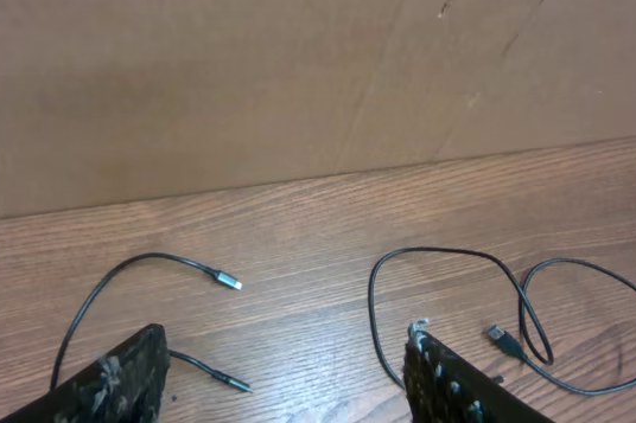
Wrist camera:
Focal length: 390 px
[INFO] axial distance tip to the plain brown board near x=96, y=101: 0.254 metres
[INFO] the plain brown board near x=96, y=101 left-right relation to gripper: left
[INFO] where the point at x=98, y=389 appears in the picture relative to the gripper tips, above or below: below
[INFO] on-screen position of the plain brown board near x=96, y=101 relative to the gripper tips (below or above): above
